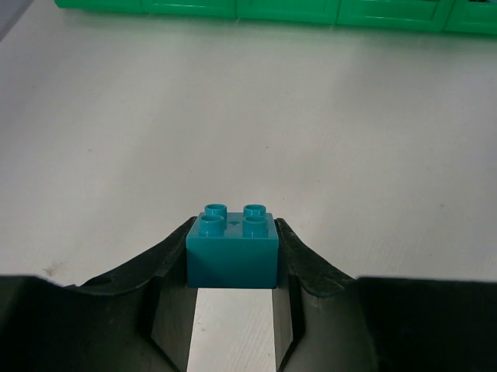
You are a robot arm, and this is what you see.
The real-world width of the teal lego seen at (231, 247) is close to 3.3 cm.
The distance from the camera to the teal lego seen at (231, 247) is 10.4 cm.
